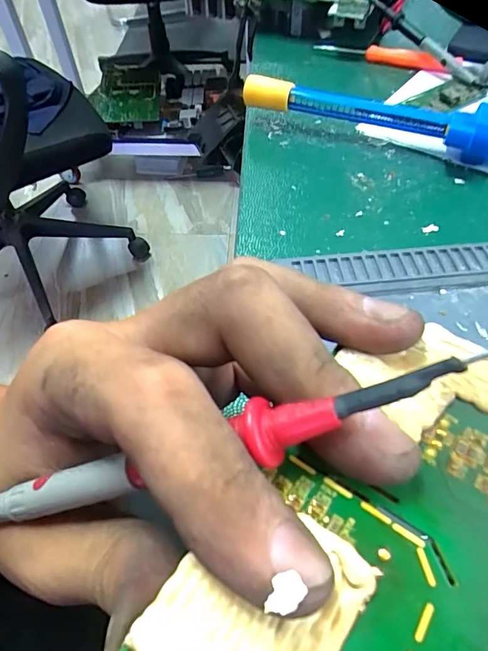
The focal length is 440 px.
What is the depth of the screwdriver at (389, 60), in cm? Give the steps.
Edge pixels: (313, 46), (446, 68)
True size across the view: about 11.6 cm
Size in pixels = sqrt((446 - 313)^2 + (68 - 46)^2) = 135 px
Depth = focal length * true size / size in pixels = 440 * 11.6 / 135 = 37.8 cm
